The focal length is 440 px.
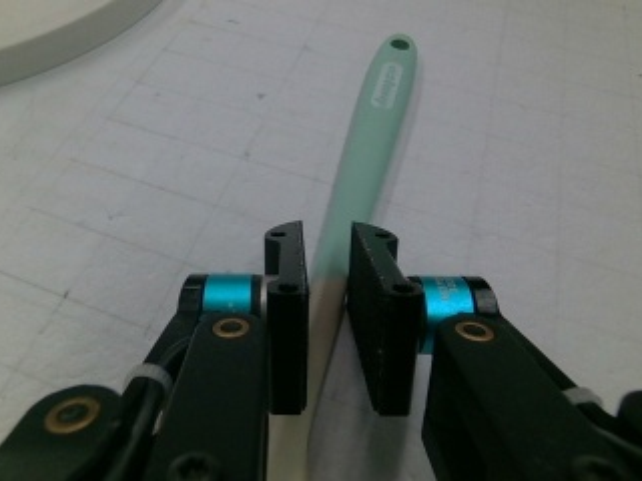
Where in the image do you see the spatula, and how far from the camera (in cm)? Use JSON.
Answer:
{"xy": [362, 159], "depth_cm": 13.3}

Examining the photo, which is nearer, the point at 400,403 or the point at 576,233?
the point at 400,403

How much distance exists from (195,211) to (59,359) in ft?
0.167

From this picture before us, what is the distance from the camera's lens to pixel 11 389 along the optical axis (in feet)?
0.300

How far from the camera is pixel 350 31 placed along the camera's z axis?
0.174m

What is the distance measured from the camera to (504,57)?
0.173 metres

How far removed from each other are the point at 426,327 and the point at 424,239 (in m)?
0.053

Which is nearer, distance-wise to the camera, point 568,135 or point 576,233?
point 576,233

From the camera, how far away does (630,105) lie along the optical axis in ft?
0.537

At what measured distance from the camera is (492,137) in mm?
149

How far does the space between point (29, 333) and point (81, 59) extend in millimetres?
104

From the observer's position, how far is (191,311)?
0.242ft

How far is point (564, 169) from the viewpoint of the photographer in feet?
0.473

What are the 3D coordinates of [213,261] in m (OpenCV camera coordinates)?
(-0.029, 0.006, 0.114)

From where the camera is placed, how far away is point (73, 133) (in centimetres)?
13.2

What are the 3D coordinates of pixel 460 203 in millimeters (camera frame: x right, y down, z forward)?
(41, -11, 132)

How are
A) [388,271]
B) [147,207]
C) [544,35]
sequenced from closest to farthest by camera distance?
[388,271]
[147,207]
[544,35]

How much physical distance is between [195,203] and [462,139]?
0.088 metres
